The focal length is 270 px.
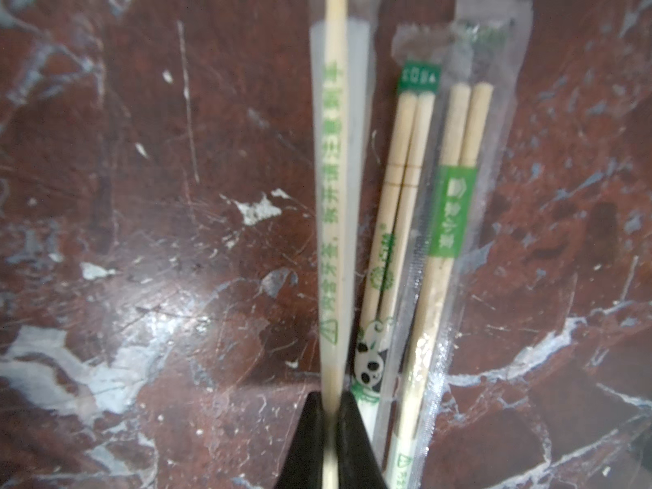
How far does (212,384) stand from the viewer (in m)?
0.098

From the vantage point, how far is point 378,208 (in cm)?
8.9

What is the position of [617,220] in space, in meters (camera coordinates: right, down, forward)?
(0.114, -0.009, 0.106)

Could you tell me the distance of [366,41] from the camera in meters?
0.074

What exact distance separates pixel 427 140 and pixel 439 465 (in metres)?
0.142

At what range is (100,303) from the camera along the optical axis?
83 mm

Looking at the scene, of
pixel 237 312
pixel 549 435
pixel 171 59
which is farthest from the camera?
pixel 549 435

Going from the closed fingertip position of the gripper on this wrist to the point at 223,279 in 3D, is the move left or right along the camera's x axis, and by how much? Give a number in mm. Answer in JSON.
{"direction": "left", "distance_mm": 34}

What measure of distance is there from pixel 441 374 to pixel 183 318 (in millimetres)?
99

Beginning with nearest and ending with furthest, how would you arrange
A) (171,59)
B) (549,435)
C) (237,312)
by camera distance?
(171,59) → (237,312) → (549,435)

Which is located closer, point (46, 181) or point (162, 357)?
point (46, 181)

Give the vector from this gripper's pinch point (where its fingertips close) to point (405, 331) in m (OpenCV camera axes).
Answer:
(0.027, -0.022, 0.004)

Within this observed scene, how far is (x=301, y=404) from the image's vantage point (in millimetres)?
108

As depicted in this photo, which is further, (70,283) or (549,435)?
(549,435)

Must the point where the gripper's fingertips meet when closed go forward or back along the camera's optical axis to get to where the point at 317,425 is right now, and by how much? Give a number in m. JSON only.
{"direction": "back", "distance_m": 0.022}

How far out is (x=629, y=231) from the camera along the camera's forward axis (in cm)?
10.9

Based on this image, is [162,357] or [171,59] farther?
[162,357]

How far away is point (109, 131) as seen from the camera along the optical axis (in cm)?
7.1

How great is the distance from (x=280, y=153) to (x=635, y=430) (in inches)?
9.32

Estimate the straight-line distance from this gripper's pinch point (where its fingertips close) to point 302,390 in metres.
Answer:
0.015

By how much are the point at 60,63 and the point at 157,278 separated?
54 millimetres

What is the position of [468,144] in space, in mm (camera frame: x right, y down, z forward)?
(43, -28, 83)

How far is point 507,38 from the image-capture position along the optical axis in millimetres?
78

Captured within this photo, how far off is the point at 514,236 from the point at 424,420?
78 millimetres

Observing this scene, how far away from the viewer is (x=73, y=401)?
91mm

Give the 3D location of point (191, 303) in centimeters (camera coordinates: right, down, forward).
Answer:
(-4.3, 1.8, 8.8)

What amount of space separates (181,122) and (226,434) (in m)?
0.104
